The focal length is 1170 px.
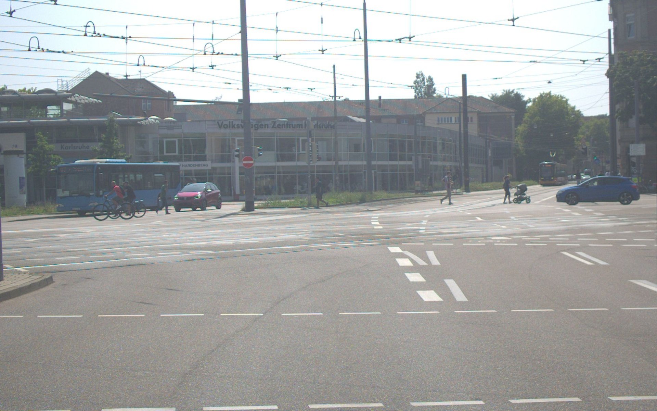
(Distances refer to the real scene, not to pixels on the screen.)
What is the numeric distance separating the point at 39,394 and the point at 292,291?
27.9 feet

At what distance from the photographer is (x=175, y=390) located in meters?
8.70

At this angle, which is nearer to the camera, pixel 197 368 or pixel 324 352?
pixel 197 368

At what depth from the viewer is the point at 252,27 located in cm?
5806

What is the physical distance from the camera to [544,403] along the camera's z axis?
8.27 metres

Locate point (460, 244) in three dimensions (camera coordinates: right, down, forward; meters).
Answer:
(3.02, 0.96, 26.45)

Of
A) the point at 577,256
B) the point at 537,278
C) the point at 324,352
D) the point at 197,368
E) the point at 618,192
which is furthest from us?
the point at 618,192

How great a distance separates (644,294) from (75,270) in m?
9.81

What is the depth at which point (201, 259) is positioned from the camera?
22.6 meters

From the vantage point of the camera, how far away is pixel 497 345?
1128cm

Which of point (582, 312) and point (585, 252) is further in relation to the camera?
point (585, 252)

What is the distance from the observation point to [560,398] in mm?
8434

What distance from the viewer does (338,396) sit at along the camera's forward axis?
335 inches

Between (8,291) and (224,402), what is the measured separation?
7981 mm

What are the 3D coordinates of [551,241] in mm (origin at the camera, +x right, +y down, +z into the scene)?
(5215, 921, 27191)

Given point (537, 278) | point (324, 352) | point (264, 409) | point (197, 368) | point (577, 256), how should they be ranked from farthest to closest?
point (577, 256) → point (537, 278) → point (324, 352) → point (197, 368) → point (264, 409)

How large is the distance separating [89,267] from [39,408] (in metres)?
13.1

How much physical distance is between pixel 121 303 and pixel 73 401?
7.06m

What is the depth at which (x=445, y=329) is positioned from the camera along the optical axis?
12615mm

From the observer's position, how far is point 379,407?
26.4ft

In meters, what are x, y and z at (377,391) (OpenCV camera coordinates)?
(0.39, 1.41, 8.73)

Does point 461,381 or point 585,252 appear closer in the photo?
point 461,381

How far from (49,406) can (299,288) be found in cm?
949
